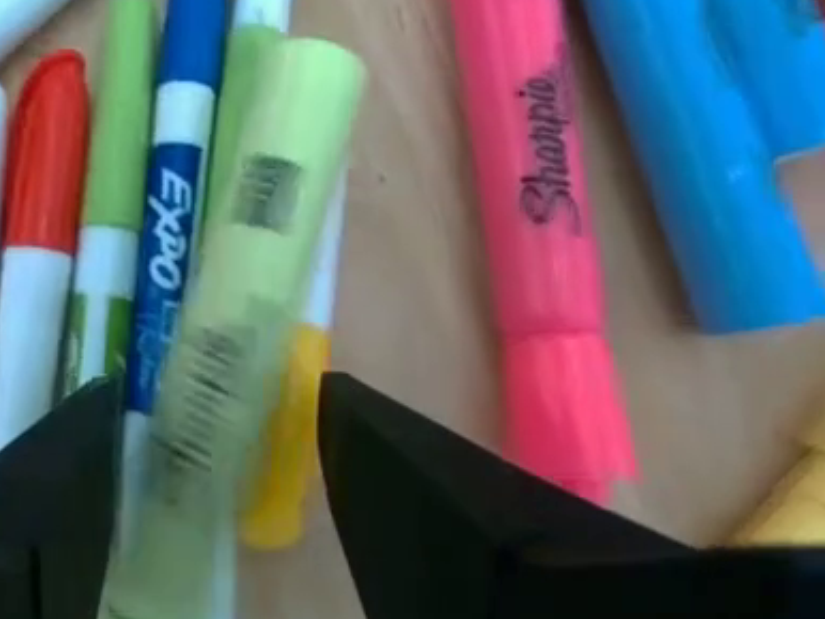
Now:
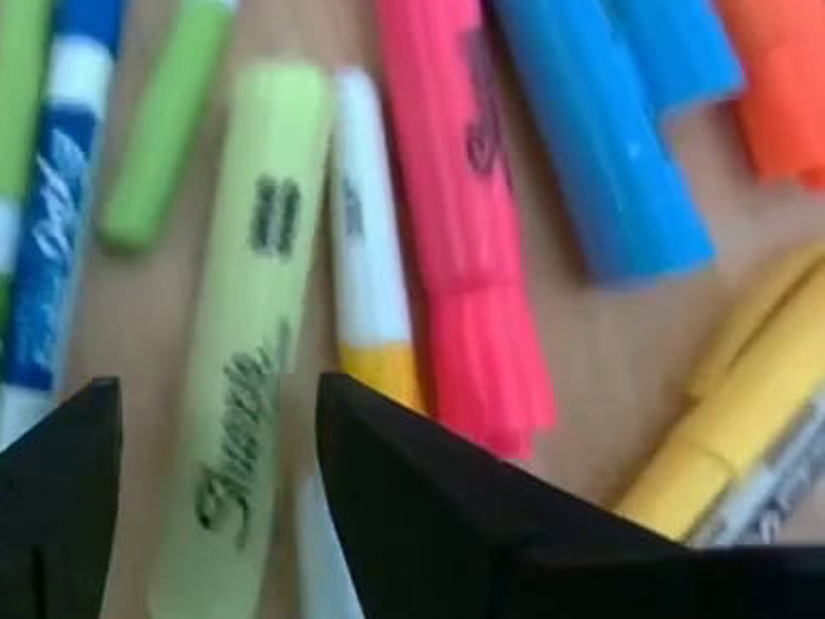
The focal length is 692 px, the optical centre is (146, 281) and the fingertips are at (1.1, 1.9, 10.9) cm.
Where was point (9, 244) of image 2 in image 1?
[126, 274]
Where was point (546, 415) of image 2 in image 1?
[627, 457]
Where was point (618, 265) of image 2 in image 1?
[725, 317]
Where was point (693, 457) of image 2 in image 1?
[801, 506]
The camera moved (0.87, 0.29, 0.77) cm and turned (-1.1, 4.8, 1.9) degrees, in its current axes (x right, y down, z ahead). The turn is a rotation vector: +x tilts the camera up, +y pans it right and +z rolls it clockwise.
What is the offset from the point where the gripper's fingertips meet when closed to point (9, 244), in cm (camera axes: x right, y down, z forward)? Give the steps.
In image 1: (126, 274)
Lens distortion: small
Without the rotation = (126, 274) rotated by (1.1, -4.8, -1.9) degrees = (67, 262)
Shift in x = 67 − 9 = 58 px
Pixels from centre = 67 − 146 = -79 px
Depth = (focal length × move right − pixels from centre × move ahead) ÷ shift = (692 × 0.87 − (-79) × 0.77) ÷ 58 = (602.04 − (-60.83)) ÷ 58 = 662.87 ÷ 58 = 11.4 cm
Right of the camera = (x − centre x) × depth ÷ focal length = (9 − 146) × 11.4 ÷ 692 = -2.3 cm
Down from the camera = (y − centre y) × depth ÷ focal length = (244 − 281) × 11.4 ÷ 692 = -0.6 cm
From the fingertips = (right, down, depth) − fingertips = (-2.3, -0.6, 11.4) − (1.1, 1.9, 10.9) = (-3.4, -2.5, 0.5) cm
Between the fingers? no
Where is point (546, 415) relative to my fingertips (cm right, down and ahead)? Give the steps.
In image 1: (627, 457)
Lens distortion: too large to triangulate
Depth ≈ 11.6 cm
Right of the camera = (x − centre x) × depth ÷ focal length = (546 − 146) × 11.6 ÷ 692 = 6.7 cm
Down from the camera = (y − centre y) × depth ÷ focal length = (415 − 281) × 11.6 ÷ 692 = 2.2 cm
From the fingertips = (right, down, depth) − fingertips = (6.7, 2.2, 11.6) − (1.1, 1.9, 10.9) = (5.6, 0.3, 0.7) cm
Between the fingers? no
